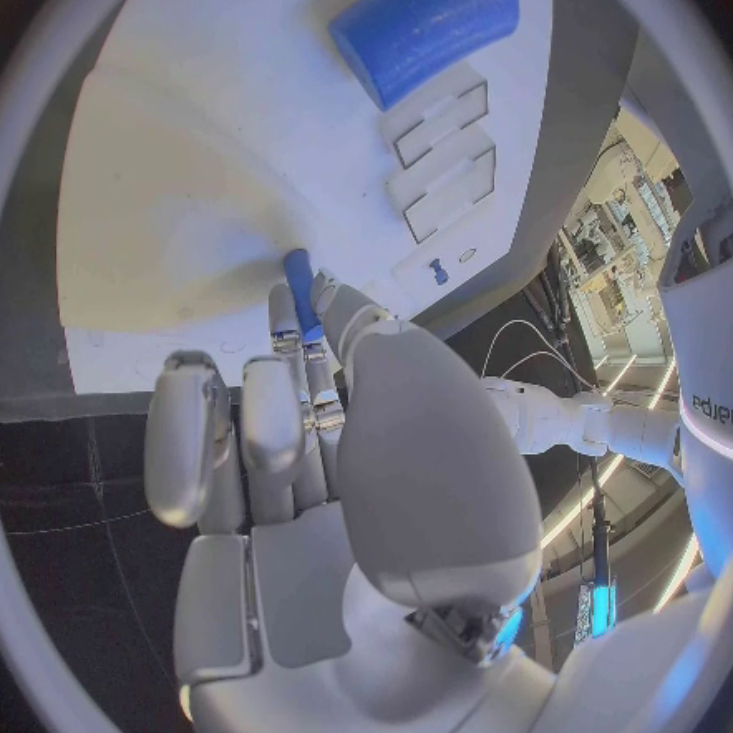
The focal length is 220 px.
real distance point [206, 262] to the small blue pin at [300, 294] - 2.4 in
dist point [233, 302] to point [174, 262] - 2.2 in
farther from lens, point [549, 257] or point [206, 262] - point [549, 257]
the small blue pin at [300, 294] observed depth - 4.8 in
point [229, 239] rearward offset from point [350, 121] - 0.9 in
